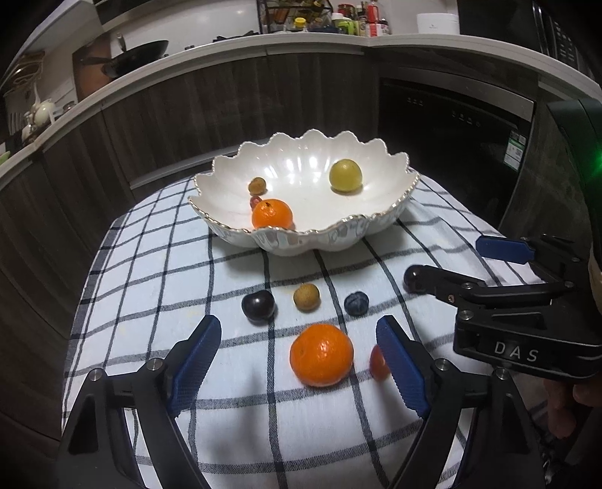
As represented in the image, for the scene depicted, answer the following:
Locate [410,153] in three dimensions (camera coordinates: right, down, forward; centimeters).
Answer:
(38.7, -35.1, 66.9)

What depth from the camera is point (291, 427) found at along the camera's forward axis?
5.06 inches

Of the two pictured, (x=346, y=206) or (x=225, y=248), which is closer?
(x=225, y=248)

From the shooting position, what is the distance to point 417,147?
625mm

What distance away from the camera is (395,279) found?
0.213 meters

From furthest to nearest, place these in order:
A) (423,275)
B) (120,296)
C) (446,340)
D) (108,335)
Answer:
(120,296), (108,335), (446,340), (423,275)

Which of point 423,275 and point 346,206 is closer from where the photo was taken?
point 423,275

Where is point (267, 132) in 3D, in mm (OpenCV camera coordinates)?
(-106, -437, 734)

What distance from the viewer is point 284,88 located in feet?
2.079

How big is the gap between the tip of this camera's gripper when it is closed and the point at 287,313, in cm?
7.3

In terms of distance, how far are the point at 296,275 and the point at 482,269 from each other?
0.206 m

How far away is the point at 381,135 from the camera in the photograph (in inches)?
30.86

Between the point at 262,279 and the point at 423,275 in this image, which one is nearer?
the point at 423,275

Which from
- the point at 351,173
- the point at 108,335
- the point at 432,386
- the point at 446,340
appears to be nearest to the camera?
the point at 432,386

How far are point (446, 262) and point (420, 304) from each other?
68 mm

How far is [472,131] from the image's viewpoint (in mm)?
390

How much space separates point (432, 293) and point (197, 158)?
0.821m

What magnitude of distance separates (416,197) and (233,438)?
1.189ft

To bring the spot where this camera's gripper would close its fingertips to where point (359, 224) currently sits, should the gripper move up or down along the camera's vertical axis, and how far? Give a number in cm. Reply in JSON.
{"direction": "up", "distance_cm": 6.0}

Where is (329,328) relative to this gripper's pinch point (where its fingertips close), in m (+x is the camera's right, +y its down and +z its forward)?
(0.021, 0.013, 0.018)

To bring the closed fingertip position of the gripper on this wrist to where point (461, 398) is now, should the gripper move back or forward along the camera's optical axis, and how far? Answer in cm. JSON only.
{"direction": "back", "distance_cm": 8.2}

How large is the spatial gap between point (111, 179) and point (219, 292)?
0.804m

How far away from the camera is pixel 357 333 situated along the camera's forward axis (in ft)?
0.588

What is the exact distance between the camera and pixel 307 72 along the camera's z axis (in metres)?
0.607

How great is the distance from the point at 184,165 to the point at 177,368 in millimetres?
822

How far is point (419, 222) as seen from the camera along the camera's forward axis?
0.267 meters

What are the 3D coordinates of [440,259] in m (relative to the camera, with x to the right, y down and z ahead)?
(0.157, 0.004, 0.220)
